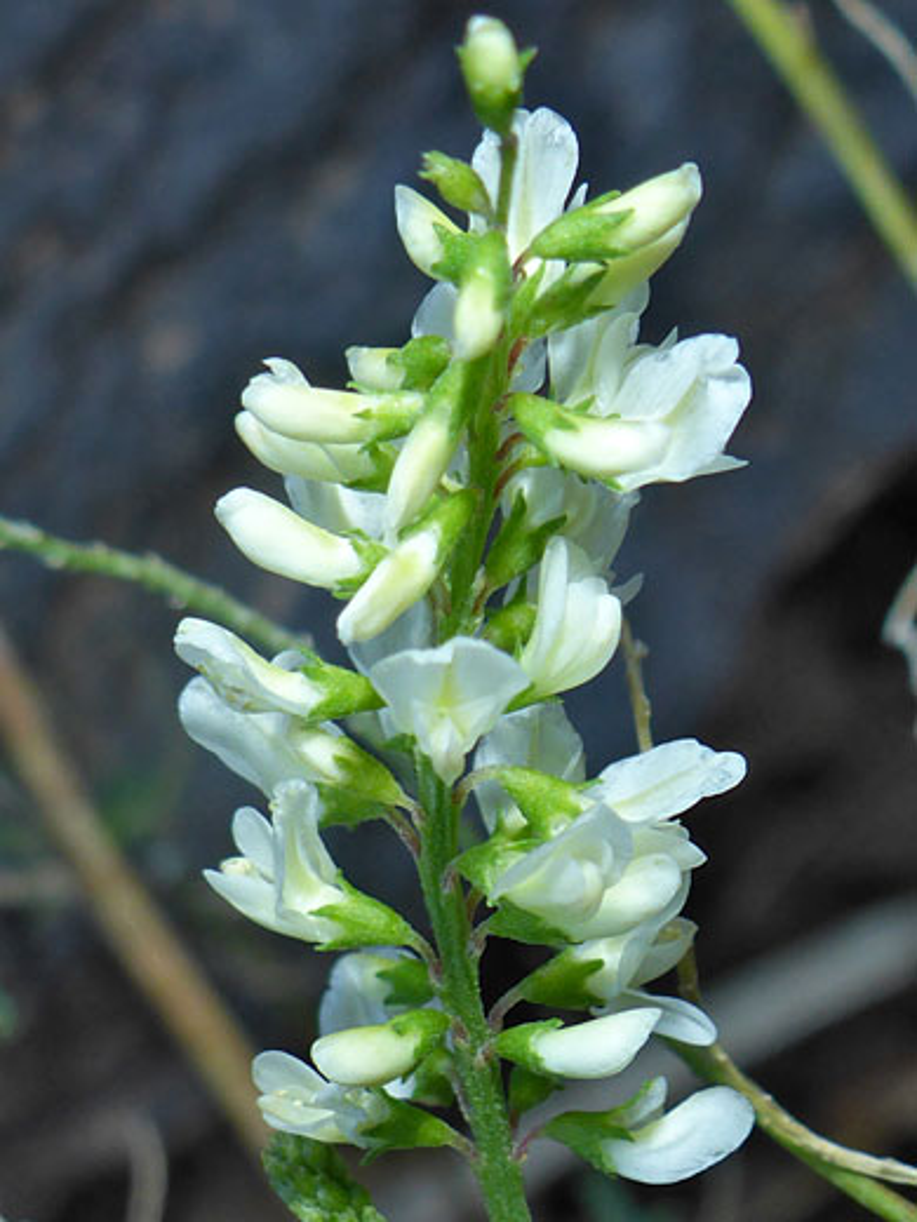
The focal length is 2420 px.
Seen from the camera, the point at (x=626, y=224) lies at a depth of 5 cm.
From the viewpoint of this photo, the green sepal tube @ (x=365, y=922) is 5 cm away.
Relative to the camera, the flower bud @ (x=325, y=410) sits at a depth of 5 cm.
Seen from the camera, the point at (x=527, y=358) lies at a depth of 5 cm.
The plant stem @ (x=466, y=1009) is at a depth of 5 cm.
